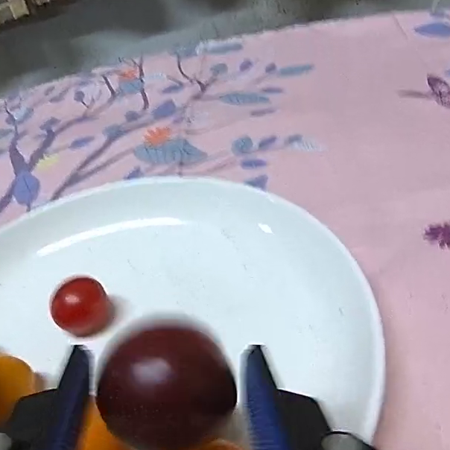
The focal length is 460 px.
the dark red plum located at column 166, row 387 real width: 0.036 m
